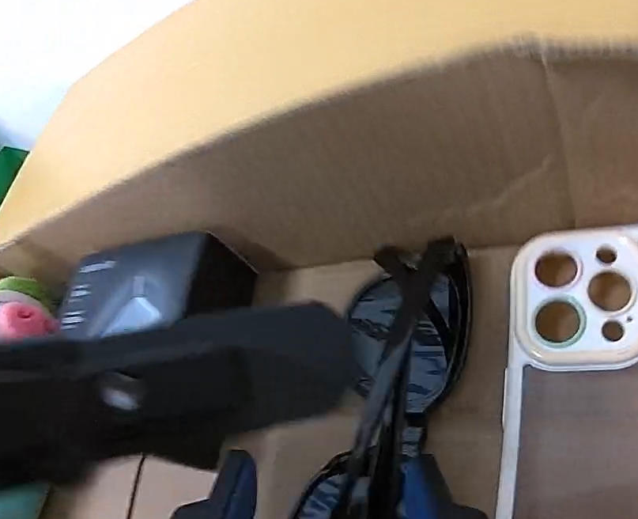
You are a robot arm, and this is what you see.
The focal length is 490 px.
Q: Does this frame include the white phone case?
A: Yes
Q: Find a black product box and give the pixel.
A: [153, 286]
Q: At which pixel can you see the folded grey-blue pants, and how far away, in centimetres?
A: I can't find the folded grey-blue pants in this picture.
